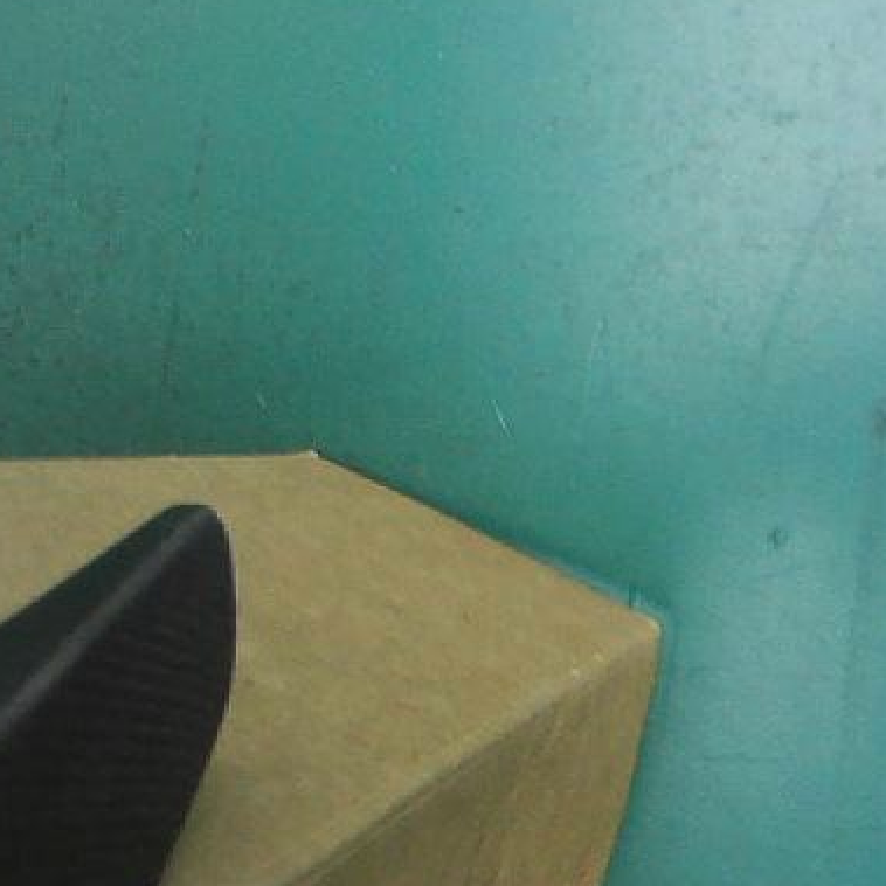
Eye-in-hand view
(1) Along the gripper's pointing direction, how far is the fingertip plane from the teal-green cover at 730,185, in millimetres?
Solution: 171
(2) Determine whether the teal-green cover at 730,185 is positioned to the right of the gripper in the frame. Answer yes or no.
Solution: yes
